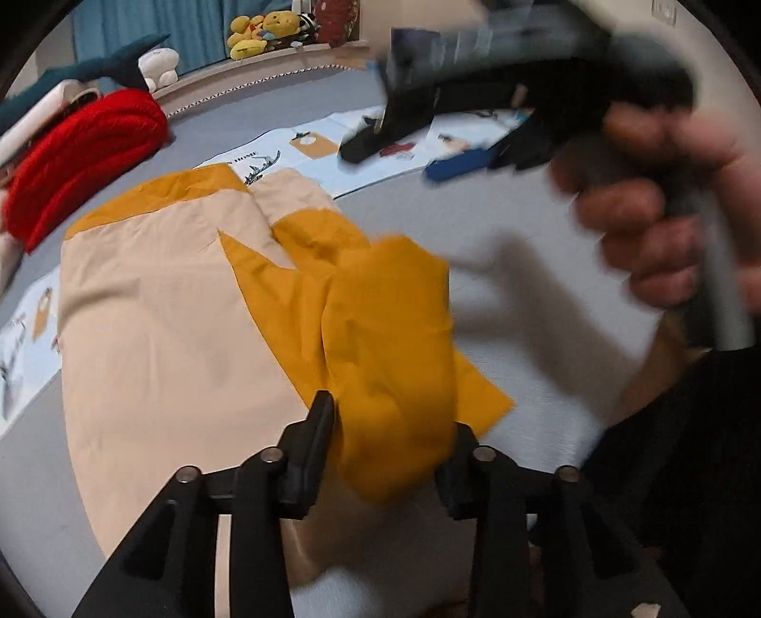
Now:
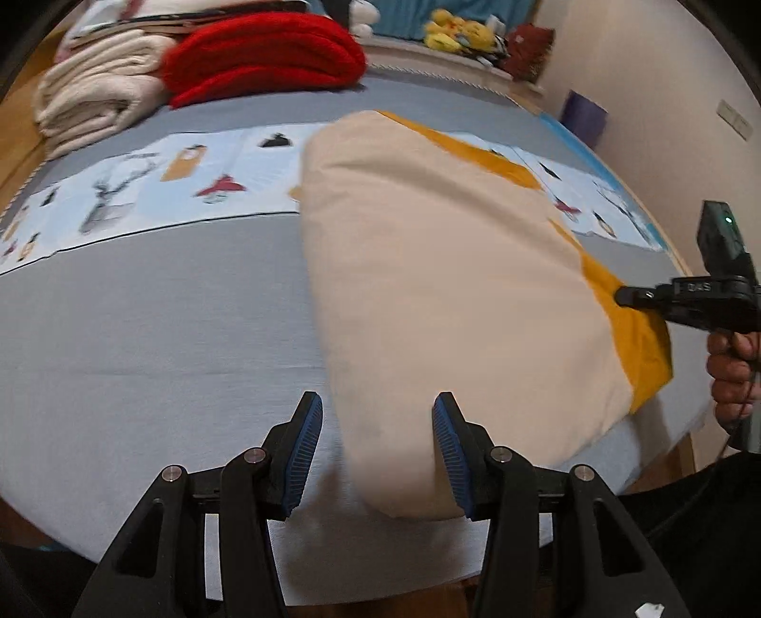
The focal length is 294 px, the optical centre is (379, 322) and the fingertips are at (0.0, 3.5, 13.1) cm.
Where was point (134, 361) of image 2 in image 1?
[66, 513]
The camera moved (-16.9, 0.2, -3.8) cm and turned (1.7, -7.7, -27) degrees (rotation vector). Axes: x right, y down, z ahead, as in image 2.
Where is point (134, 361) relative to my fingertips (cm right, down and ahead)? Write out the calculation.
In image 1: (66, 513)
Lens distortion: too large to triangulate
Estimated depth: about 20.3 cm
Right of the camera: about -23.1 cm
Down from the camera: about 3.6 cm
From the fingertips = (right, down, depth) - fingertips = (-23.1, 3.6, 20.3) - (0.0, 3.5, 13.1) = (-23.1, 0.1, 7.2) cm
Is that point where the fingertips would close? no
